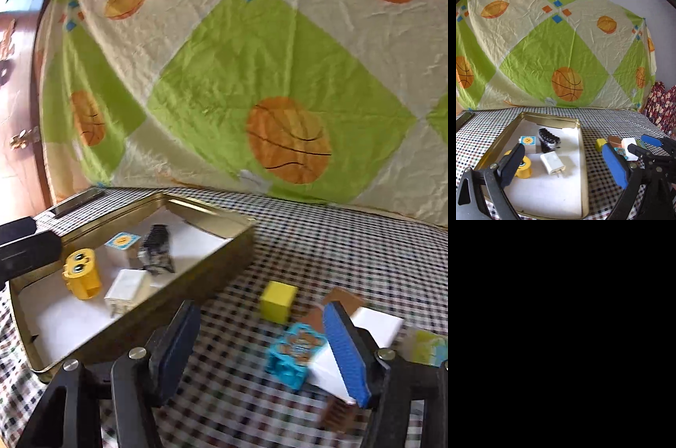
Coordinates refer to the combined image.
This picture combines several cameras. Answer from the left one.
Q: Which one's nearer, the yellow face block at (80, 273) or the desk at (396, 254)? Reply in plain English.
A: The yellow face block, I think.
Q: How far away does the yellow cube at (278, 300) sit from the point where this was shot? Reply in plain English.
A: Approximately 20.6 centimetres.
Q: Looking at this photo, what's the depth of point (133, 368)? Reply in plain English.
A: About 6.6 centimetres.
Q: Nearer to camera: point (178, 395), or point (323, 38)? Reply in plain English.
A: Point (178, 395) is nearer the lens.
Q: I want to know how far point (59, 207) is from the camera. Reply in plain English.
A: The depth is 52.5 centimetres.
Q: the depth at point (184, 427)? Reply in plain English.
A: Depth: 12.6 centimetres.
Q: What is the distance between the camera and point (255, 322)? Reply in plain English.
A: Close to 21.9 centimetres.
Q: What's the camera depth reading for point (387, 85)? Reply in plain English.
A: Roughly 29.5 centimetres from the viewpoint.
